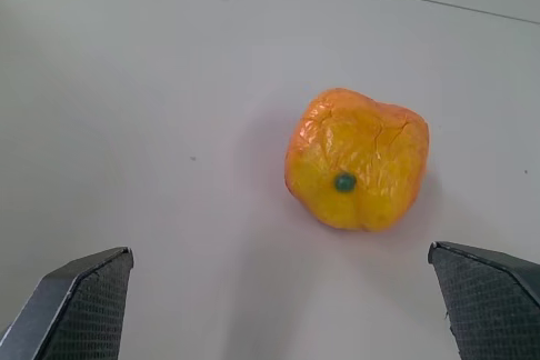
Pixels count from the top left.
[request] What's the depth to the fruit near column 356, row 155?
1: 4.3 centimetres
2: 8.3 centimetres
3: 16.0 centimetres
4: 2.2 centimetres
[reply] 3
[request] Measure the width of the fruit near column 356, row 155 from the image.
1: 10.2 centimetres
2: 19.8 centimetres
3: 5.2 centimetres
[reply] 3
